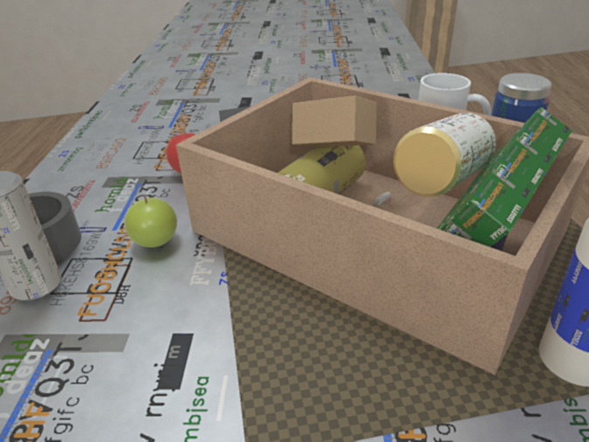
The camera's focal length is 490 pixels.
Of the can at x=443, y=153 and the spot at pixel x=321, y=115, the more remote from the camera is the spot at pixel x=321, y=115.
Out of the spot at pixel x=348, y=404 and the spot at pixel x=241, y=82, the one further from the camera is the spot at pixel x=241, y=82.
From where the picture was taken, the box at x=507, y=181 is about 41.0 centimetres away.
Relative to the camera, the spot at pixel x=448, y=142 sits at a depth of 44.0 centimetres.
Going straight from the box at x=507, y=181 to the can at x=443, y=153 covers 6.2 centimetres.
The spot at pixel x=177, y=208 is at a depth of 66.9 centimetres.
